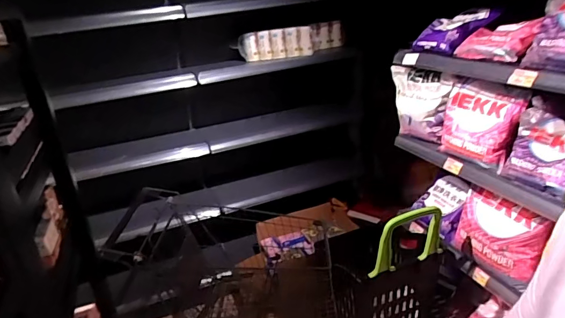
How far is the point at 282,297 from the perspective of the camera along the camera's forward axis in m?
1.753

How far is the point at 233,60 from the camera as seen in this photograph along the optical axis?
212.0cm

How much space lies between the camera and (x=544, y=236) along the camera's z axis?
1.227 m

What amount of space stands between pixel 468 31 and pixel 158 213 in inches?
65.19

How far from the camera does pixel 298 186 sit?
2201 mm

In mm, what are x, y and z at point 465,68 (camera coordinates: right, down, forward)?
(577, -286, 1278)

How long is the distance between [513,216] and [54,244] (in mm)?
1304

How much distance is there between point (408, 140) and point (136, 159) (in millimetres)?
1236

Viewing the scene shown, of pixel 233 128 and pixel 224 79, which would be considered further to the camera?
pixel 233 128

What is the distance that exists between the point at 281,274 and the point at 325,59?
41.57 inches

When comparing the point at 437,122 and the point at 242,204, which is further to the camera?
the point at 242,204

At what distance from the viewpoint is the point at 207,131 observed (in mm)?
2100

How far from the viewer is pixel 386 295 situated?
4.853 ft

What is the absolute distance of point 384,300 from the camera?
1.490 m

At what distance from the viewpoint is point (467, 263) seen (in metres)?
1.466

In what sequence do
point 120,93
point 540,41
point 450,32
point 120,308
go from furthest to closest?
point 120,308
point 120,93
point 450,32
point 540,41

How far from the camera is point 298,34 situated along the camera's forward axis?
1.926 m

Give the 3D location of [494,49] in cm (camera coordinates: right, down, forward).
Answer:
(60.9, -31.7, 116.5)

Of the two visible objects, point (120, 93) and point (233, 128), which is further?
point (233, 128)

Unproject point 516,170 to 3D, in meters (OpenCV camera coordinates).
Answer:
(0.688, 0.033, 1.193)

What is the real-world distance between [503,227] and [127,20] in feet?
5.346

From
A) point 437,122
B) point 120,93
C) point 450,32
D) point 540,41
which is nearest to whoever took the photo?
point 540,41

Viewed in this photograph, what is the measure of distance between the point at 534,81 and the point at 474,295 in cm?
94.8
